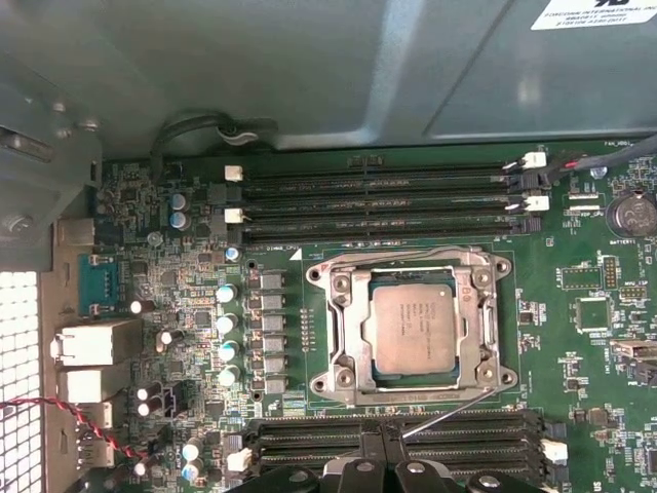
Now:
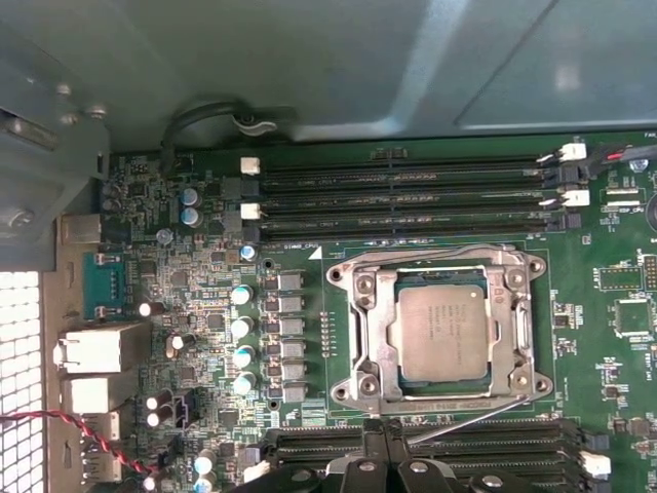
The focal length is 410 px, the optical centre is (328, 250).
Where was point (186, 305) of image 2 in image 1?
[175, 303]
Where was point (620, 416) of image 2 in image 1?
[580, 407]
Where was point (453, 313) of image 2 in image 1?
[423, 311]
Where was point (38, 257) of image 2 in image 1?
[36, 258]
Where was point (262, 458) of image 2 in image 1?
[244, 445]
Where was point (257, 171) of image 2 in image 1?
[240, 178]
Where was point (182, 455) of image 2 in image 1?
[171, 443]
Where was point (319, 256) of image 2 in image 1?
[299, 257]
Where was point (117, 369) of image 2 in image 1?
[109, 362]
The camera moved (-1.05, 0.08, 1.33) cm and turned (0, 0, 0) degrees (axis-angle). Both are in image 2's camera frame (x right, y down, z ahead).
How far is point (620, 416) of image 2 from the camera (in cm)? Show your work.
In image 1: (580, 407)
Lens distortion: small
Corrected for the turn = (580, 407) rotated by (0, 0, 0) degrees = (580, 407)
Disparity in x = 580 - 620 = -40 px
Pixels from centre = 580 - 328 = 252 px
Depth = (focal length * move right - pixels from centre * move ahead) / disparity = (410 * (-1.05) - 252 * 1.33) / (-40) = (-430.5 - 335.16) / (-40) = -765.66 / (-40) = 19.1 cm
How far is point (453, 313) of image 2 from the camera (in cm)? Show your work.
In image 1: (423, 311)
Lens distortion: small
Corrected for the turn = (423, 311) rotated by (0, 0, 0) degrees = (423, 311)
Disparity in x = 423 - 453 = -30 px
Pixels from centre = 423 - 328 = 95 px
Depth = (focal length * move right - pixels from centre * move ahead) / disparity = (410 * (-1.05) - 95 * 1.33) / (-30) = (-430.5 - 126.35) / (-30) = -556.85 / (-30) = 18.6 cm
